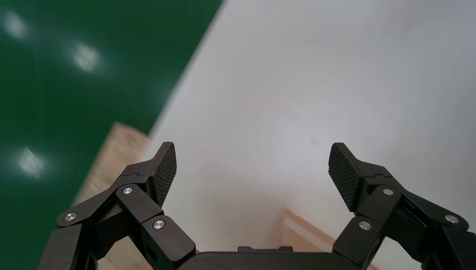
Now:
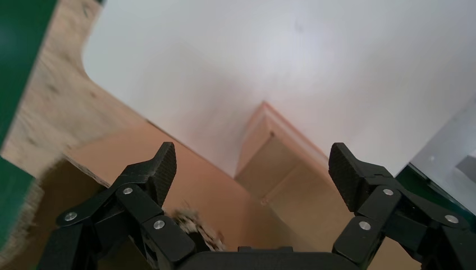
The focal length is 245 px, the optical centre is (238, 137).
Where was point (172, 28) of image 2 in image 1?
[198, 146]
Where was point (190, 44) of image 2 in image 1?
[215, 158]
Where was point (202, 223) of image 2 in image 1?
out of view
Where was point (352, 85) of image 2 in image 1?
hidden
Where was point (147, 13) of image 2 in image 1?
[177, 136]
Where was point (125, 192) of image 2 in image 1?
on the gripper
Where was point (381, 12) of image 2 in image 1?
[385, 113]
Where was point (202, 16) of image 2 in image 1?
[224, 133]
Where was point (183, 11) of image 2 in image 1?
[208, 131]
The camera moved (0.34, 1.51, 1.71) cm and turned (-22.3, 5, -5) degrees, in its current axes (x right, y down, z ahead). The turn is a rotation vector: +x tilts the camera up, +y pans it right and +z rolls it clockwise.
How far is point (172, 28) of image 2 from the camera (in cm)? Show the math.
In image 1: (198, 146)
Lens distortion: small
Without the rotation = (198, 146) rotated by (22.3, -5, 5) degrees = (176, 41)
Parallax in y = 41 - 28 = 13 px
Pixels from centre = 41 - 137 = -96 px
Depth = (focal length * move down - pixels from centre * move ahead) / parallax = (245 * 1.51 - (-96) * 1.71) / 13 = (369.95 - (-164.16)) / 13 = 534.11 / 13 = 41.1 cm
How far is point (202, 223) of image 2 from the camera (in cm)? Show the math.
In image 1: out of view, so can't triangulate
Estimated depth ≈ 29.3 cm
